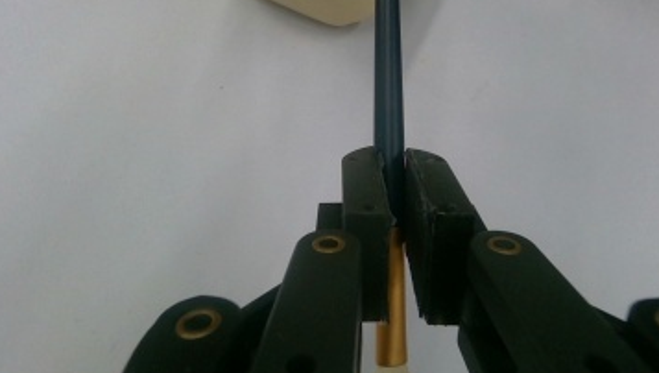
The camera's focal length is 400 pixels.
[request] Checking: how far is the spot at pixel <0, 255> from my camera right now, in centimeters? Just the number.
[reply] 17.2
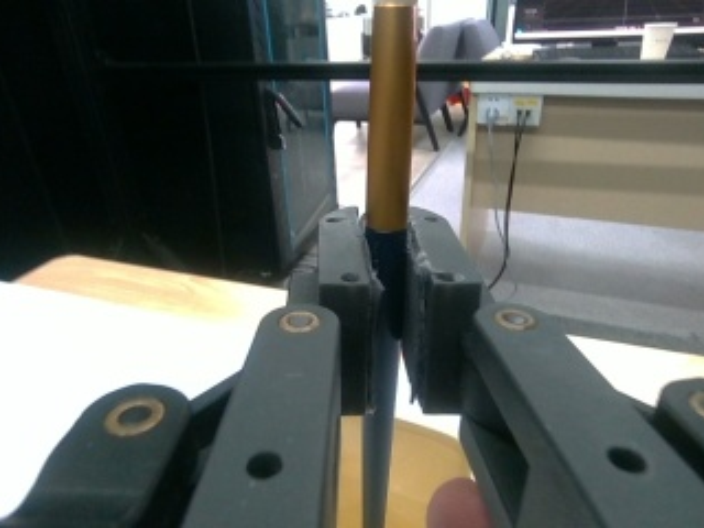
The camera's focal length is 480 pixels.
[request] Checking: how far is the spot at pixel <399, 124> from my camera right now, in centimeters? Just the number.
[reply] 9.3
